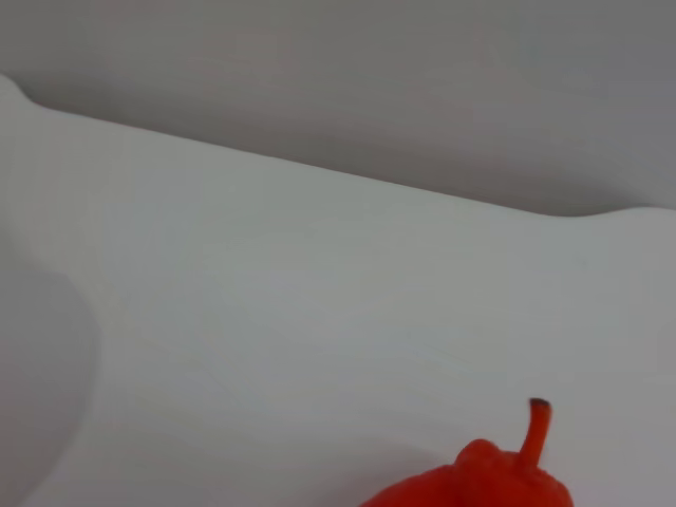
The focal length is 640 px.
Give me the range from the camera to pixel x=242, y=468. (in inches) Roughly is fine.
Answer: roughly 10 in
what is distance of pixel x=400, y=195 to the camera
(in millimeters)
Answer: roughly 371 mm
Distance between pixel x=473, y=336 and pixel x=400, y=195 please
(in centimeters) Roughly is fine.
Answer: roughly 10 cm
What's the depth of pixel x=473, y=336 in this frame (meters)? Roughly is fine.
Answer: roughly 0.30 m
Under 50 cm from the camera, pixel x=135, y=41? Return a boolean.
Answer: true
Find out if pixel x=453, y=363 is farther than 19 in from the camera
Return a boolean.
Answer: false
